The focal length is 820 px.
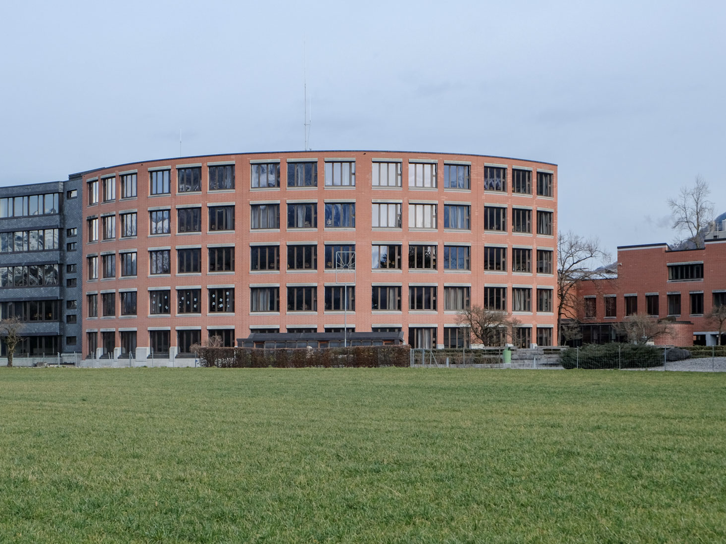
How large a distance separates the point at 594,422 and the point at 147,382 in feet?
72.2

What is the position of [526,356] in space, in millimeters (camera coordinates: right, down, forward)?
(12369, 6393, 61807)

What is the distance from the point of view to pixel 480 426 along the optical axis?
1524cm

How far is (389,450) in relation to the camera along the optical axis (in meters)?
12.2

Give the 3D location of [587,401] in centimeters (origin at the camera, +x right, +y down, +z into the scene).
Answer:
(579, 334, 2103)

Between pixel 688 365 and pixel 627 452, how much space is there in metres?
39.5

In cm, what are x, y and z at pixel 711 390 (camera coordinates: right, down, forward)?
(1061, 362, 2484)

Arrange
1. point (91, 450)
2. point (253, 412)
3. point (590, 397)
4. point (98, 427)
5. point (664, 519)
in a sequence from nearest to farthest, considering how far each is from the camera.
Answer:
point (664, 519), point (91, 450), point (98, 427), point (253, 412), point (590, 397)

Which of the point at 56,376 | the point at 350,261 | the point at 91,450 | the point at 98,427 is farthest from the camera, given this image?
the point at 350,261

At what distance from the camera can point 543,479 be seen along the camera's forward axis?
9.77 m

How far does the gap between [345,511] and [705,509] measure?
3.61 metres

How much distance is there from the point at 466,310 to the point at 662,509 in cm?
6910

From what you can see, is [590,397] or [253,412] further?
[590,397]

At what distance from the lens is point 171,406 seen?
20505 millimetres

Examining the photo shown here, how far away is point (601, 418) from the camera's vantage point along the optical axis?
1662 cm

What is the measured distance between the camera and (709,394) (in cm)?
2311

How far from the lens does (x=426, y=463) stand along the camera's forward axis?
1103 cm

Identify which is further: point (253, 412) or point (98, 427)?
point (253, 412)

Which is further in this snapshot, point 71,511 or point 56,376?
point 56,376

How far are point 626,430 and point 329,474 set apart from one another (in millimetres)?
6639

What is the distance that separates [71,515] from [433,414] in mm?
10533

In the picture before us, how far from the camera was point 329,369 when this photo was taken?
45621 millimetres

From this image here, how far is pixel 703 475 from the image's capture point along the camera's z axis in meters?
9.99
